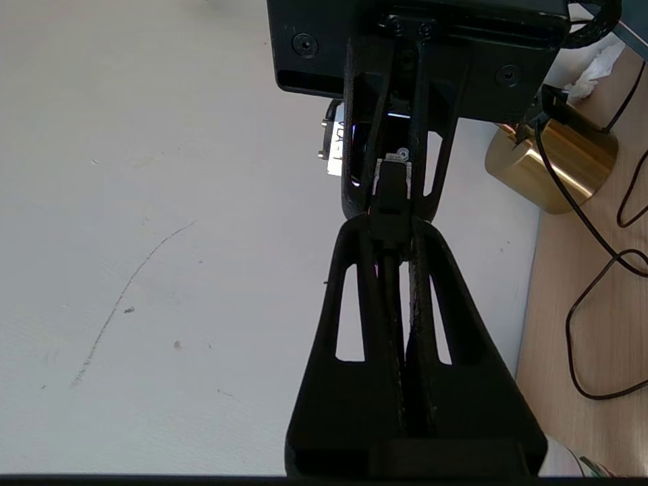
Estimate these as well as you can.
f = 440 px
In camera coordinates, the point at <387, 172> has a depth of five inches.
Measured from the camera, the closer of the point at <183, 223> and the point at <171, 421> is the point at <171, 421>.
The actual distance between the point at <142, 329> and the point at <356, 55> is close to twelve inches.
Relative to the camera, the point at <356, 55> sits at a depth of six inches.
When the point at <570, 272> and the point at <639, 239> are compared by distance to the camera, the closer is the point at <639, 239>.
